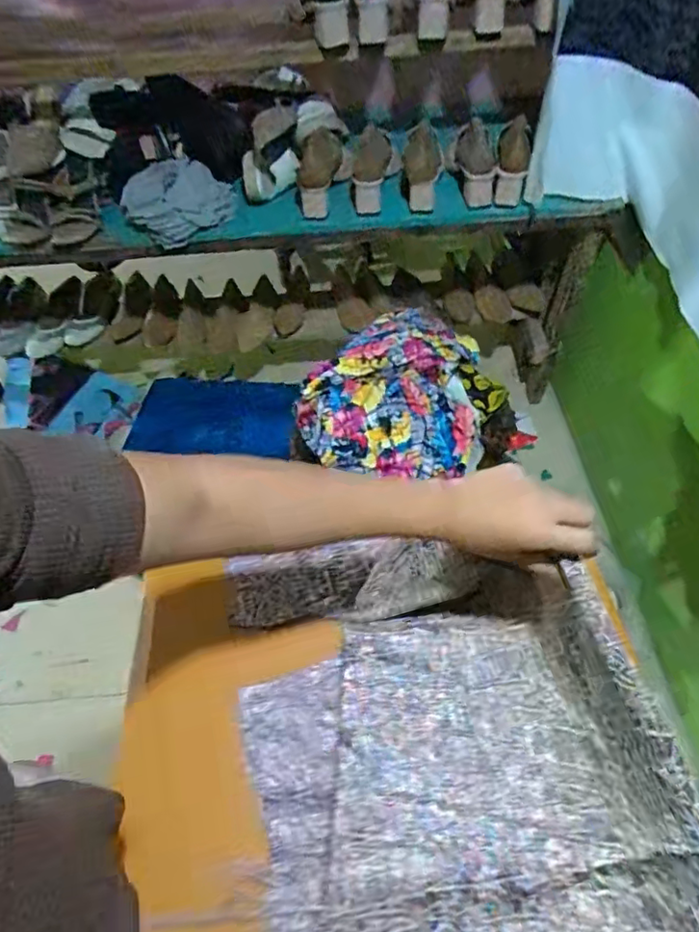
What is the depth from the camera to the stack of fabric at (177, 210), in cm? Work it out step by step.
Opposite edges: (127, 222), (210, 171)
Physical size parallel to the image plane ≈ 18.6 cm
Size in the image = √((210 - 127)² + (222 - 171)²) = 97 px
Focal length ≈ 600 px
Distance from the camera = focal length · physical size / size in the image = 600 · 18.6 / 97 = 115.1 cm
